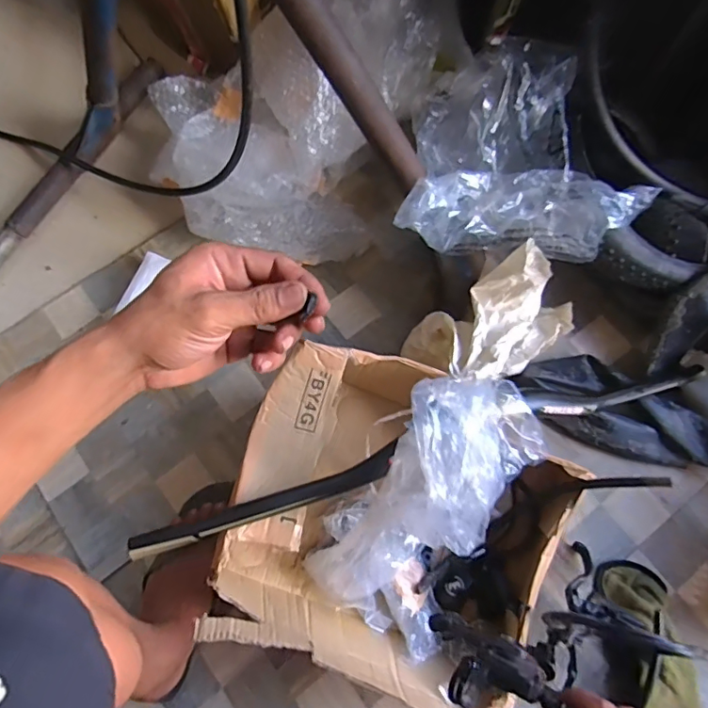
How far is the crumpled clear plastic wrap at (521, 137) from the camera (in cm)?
66.0
